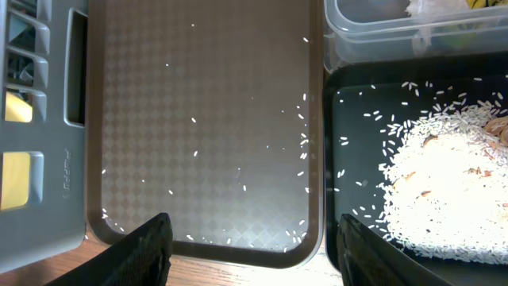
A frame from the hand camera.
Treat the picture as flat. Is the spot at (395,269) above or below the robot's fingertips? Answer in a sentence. In the picture, the spot at (395,269) is below the robot's fingertips.
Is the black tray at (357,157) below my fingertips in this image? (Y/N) N.
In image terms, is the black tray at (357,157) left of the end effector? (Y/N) N
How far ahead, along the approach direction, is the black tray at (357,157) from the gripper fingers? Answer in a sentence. Along where the gripper points, the separation between its tips and the black tray at (357,157) is 16 cm.
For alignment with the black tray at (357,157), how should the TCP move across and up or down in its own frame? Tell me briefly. The gripper should go 11 cm right and 5 cm down.
